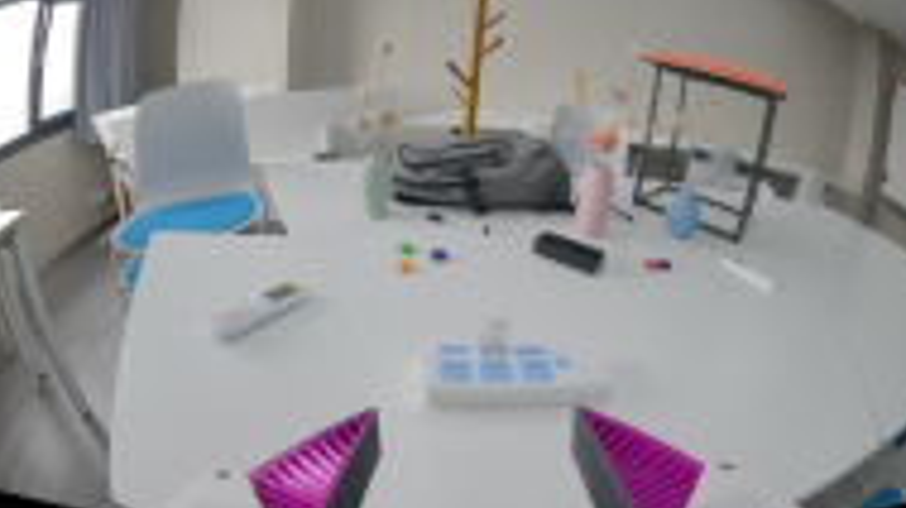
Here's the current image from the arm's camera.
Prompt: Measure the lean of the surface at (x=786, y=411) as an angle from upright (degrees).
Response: 90°

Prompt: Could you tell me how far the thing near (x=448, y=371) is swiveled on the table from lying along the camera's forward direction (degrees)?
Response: 87°

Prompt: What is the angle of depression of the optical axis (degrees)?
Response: 25°

